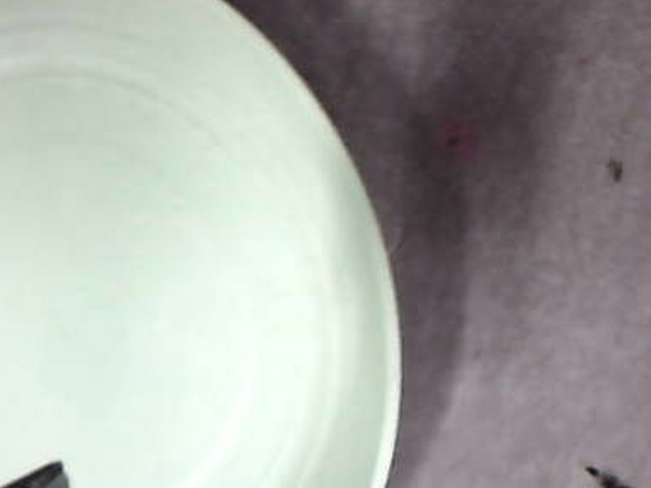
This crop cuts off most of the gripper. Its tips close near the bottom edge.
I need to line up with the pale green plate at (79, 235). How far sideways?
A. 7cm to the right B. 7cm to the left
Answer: B
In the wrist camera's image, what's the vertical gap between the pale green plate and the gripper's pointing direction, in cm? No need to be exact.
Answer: 2cm up.
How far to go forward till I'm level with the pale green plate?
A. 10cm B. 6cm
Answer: A
